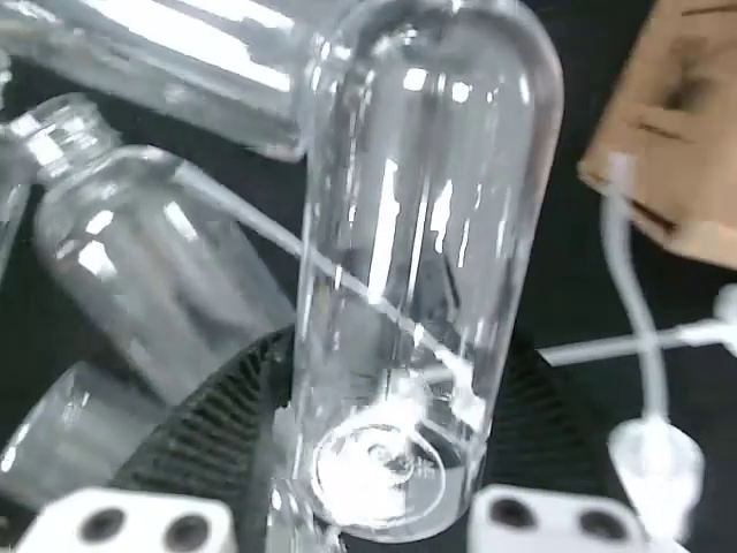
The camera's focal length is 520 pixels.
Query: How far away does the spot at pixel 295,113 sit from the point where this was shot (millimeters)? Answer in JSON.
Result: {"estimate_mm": 135}
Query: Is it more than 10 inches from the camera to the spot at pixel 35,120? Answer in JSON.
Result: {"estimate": false}
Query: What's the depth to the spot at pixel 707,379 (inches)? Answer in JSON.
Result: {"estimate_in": 6.6}
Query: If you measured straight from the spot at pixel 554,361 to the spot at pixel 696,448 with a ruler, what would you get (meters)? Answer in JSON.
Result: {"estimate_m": 0.062}
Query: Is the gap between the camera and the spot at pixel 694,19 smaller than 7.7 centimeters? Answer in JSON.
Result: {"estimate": false}
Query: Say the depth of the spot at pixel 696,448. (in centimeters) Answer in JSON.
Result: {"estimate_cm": 17.7}
